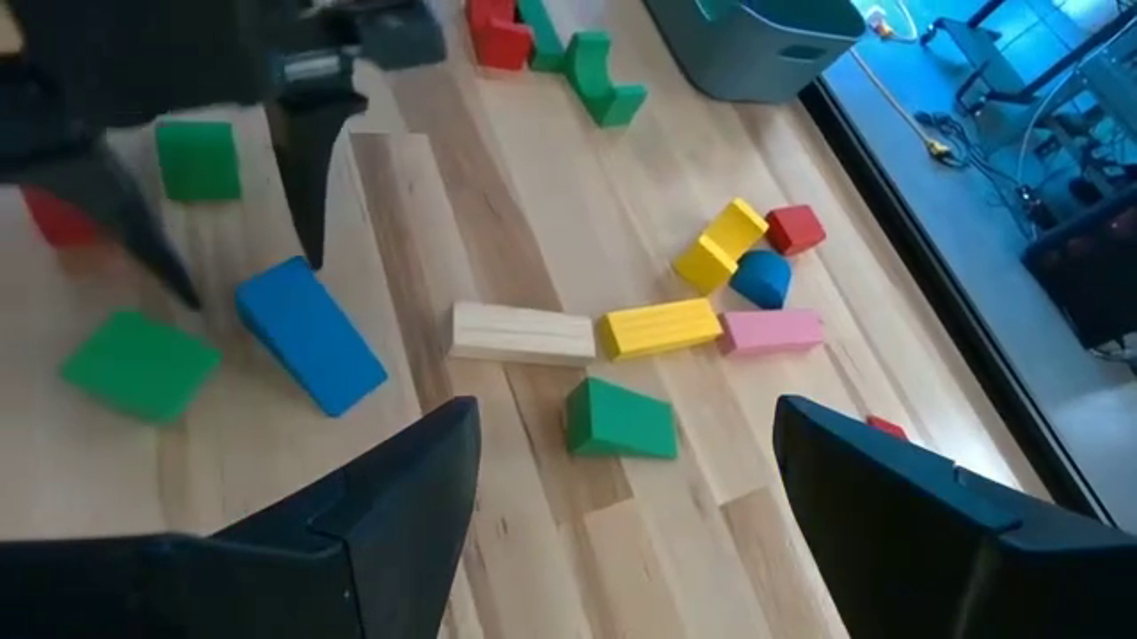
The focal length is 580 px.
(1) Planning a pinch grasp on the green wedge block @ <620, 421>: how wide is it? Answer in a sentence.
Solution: In reality, the green wedge block @ <620, 421> is 3.5 centimeters wide.
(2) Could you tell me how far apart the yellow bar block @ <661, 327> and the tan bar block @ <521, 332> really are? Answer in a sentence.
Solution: The distance separating the yellow bar block @ <661, 327> and the tan bar block @ <521, 332> is roughly 8.2 centimeters.
